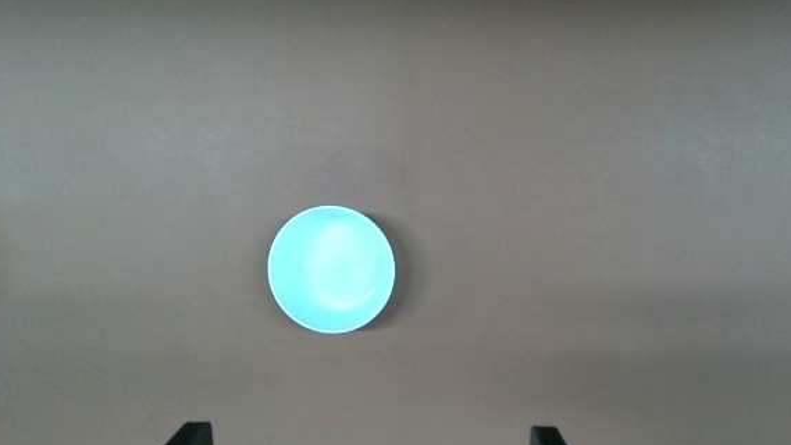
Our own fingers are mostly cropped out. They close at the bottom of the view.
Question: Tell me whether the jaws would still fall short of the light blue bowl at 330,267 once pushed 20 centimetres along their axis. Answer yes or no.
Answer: yes

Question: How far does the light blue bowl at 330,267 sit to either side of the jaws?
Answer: Estimate: 6.8 centimetres to the left.

